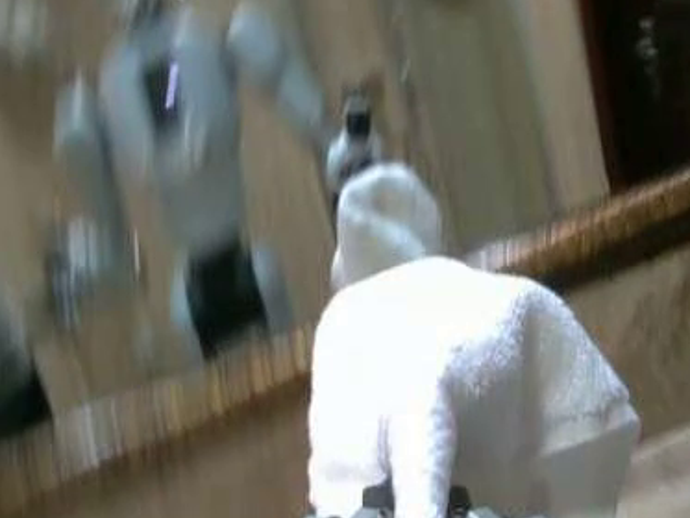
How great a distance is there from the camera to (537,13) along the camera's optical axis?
186.6 centimetres

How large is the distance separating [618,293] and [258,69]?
1016 millimetres

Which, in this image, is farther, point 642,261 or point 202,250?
point 202,250

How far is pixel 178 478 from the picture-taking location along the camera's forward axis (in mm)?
523

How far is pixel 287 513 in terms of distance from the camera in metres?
0.525

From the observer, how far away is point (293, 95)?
1.416m

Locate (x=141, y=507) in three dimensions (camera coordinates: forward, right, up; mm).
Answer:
(527, -177, -163)

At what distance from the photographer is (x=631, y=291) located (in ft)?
1.625

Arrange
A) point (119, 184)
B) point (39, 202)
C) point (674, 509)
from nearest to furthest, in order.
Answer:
point (674, 509), point (119, 184), point (39, 202)

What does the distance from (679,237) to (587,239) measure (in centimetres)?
8.4

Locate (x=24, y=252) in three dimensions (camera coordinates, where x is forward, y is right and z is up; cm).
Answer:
(233.3, -119.9, 1.5)

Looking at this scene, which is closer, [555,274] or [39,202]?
[555,274]

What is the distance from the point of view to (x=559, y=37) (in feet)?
5.841

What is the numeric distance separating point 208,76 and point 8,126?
1331mm

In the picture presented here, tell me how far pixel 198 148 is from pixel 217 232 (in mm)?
145

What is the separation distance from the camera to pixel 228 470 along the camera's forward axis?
0.522 meters

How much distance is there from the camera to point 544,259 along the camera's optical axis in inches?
19.03

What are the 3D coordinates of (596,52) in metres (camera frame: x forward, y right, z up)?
(1.567, 0.666, 0.408)

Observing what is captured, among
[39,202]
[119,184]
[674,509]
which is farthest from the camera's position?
[39,202]

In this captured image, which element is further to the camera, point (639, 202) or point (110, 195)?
point (110, 195)

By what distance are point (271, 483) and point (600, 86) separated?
1.394m

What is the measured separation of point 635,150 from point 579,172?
0.261 meters

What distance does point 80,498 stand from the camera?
52.7 cm
